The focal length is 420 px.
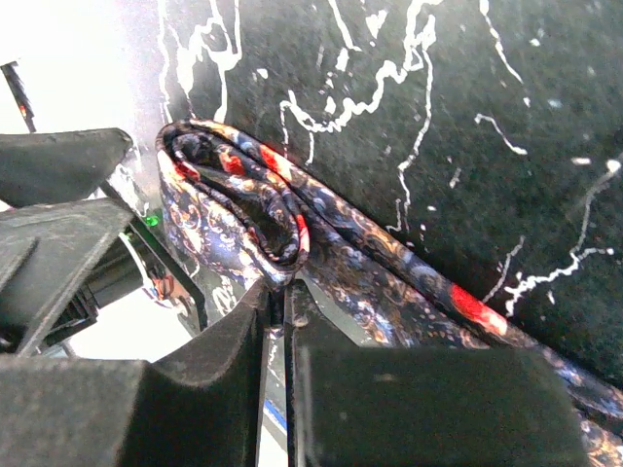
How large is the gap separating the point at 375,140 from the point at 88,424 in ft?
0.349

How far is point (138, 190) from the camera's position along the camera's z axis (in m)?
0.327

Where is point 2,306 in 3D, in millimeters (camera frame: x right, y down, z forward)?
(-126, 30, 167)

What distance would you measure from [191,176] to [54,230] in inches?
2.38

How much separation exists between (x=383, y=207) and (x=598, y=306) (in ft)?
0.200

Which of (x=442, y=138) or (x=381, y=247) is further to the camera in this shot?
(x=381, y=247)

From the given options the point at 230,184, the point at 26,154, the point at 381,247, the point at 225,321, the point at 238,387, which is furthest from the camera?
the point at 26,154

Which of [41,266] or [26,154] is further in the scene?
[26,154]

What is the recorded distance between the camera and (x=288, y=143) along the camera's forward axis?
153 millimetres

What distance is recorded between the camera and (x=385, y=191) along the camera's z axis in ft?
0.420

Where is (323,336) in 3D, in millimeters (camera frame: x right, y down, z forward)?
(3, 22, 91)

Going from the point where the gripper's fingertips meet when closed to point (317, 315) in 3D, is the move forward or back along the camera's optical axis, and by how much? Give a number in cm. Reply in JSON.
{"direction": "back", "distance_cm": 4.4}

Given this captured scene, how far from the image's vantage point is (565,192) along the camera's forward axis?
0.293ft

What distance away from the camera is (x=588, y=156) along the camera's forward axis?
8.3 cm

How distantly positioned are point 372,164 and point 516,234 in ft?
0.147

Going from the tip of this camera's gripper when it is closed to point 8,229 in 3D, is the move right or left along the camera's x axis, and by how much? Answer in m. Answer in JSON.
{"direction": "left", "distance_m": 0.102}

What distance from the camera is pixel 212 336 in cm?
9.1

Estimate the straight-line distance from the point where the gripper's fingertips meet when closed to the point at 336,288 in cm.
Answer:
2.1

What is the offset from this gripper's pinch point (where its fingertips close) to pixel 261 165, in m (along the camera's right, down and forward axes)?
(-0.007, -0.045, 0.012)

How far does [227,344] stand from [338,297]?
7.4cm

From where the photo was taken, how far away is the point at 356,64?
0.114m

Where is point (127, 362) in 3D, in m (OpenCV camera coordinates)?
(-0.015, 0.010, 0.034)

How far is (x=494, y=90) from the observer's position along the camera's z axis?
0.090m

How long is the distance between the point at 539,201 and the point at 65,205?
16.2 centimetres

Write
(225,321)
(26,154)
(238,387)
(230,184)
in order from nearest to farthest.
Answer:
(238,387), (225,321), (230,184), (26,154)

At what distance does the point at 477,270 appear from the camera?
0.116 m

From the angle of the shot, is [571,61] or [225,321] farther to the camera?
[225,321]
